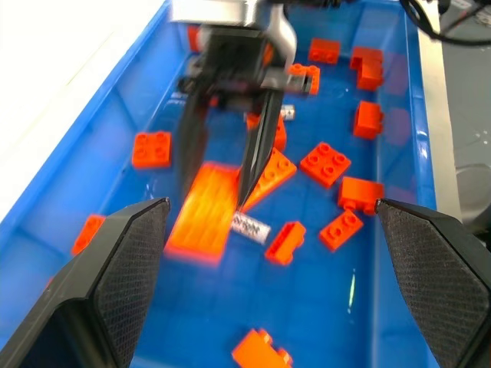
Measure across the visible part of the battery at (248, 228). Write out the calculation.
True size ≈ 1.4 cm
Opposite edges: (245, 236), (254, 218)
Apparent size = √((254 - 245)² + (236 - 218)²) = 20 px
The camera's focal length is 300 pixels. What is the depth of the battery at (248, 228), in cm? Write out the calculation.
Distance from the camera = focal length × true size / apparent size = 300 × 1.4 / 20 = 21.0 cm
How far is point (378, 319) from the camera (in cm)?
18.1
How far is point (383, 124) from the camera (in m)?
0.258
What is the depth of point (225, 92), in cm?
18.5
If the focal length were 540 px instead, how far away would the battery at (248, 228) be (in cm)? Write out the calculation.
Distance from the camera = focal length × true size / apparent size = 540 × 1.4 / 20 = 37.8 cm
